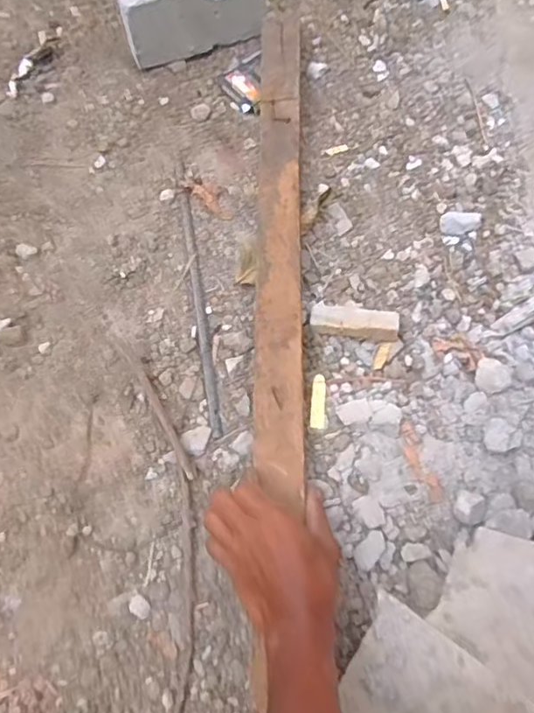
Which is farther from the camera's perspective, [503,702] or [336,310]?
[336,310]

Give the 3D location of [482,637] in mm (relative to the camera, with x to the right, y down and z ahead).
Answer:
(202, 263, 537)

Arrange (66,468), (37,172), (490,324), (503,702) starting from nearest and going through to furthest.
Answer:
(503,702)
(66,468)
(490,324)
(37,172)

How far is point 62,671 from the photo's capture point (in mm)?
544

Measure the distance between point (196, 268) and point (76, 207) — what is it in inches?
7.01

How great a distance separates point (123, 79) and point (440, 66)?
472mm

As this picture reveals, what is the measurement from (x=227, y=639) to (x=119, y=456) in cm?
21.2

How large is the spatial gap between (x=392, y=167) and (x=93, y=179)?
1.308 ft

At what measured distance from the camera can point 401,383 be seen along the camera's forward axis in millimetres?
642

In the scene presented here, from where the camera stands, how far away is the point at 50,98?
0.793 m

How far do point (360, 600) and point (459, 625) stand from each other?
3.68 inches

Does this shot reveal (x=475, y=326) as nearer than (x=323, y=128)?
Yes

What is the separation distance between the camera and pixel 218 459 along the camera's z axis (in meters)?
0.610

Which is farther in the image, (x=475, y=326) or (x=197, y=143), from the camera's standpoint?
(x=197, y=143)

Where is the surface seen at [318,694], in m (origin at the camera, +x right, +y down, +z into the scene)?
(0.037, 0.241, 0.411)

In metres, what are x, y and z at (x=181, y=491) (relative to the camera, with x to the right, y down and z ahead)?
(-0.087, 0.137, 0.586)

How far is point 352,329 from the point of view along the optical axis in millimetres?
654

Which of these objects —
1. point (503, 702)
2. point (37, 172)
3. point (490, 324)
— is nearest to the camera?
point (503, 702)

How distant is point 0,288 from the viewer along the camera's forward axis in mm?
679

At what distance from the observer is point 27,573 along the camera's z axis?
1.867 ft

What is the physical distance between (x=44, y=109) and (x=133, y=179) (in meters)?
0.178

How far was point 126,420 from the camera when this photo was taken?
2.038 feet

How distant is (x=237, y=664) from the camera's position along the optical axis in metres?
0.546
